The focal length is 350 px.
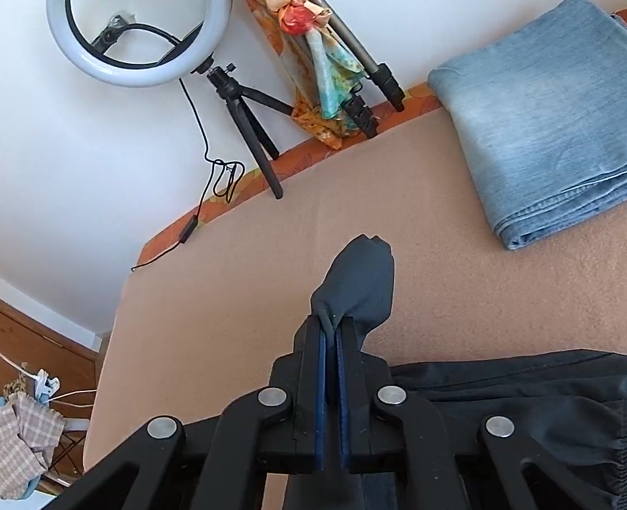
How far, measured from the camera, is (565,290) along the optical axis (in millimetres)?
218

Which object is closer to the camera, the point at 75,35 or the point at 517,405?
the point at 517,405

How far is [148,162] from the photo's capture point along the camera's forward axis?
633 millimetres

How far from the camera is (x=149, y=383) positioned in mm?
513

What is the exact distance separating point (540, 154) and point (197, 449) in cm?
31.8

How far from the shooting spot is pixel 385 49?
41.6 centimetres

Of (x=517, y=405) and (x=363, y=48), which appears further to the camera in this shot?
(x=363, y=48)

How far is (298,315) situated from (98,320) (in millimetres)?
1563

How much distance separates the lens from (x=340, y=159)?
1.575ft

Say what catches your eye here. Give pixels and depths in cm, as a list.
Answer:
- colourful scarf (316, 43): 33.6 cm
- tripod (139, 3): 36.3 cm
- peach bed cover (521, 288): 24.5 cm

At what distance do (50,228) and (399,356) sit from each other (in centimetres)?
107.2

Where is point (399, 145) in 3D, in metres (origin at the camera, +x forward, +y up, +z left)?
(0.420, 0.138, -0.109)

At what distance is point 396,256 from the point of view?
0.341 meters

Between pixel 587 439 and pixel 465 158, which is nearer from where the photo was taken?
pixel 587 439

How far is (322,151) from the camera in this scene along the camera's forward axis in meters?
0.528

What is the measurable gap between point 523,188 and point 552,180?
2.7cm

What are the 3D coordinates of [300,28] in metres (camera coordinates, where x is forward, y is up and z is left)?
(0.316, 0.239, 0.015)

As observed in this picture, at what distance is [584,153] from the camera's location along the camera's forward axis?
221 mm
